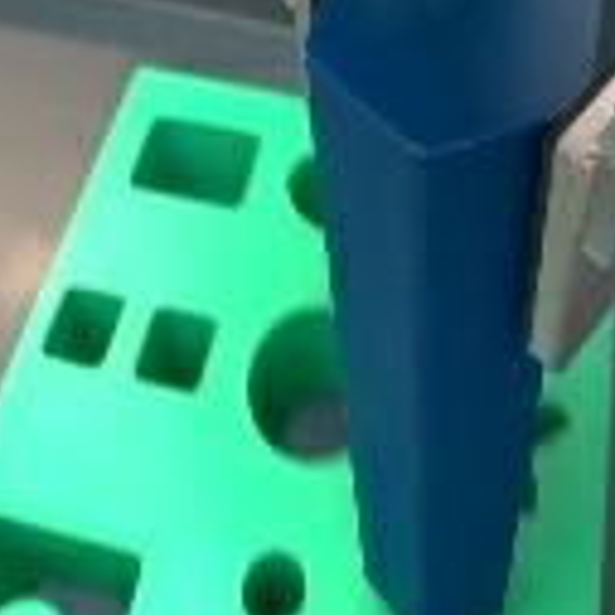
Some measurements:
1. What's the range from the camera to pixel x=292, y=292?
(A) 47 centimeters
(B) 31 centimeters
(B)
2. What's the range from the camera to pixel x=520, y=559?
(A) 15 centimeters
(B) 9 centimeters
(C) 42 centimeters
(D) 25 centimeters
(D)
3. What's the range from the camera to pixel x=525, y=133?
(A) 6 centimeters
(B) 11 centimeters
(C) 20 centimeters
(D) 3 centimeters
(B)
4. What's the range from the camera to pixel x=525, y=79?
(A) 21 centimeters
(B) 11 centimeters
(B)
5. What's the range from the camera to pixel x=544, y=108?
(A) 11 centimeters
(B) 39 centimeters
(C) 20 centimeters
(A)
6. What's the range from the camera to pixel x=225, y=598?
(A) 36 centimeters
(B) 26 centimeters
(B)
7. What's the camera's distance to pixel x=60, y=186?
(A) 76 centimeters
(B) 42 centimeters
(B)
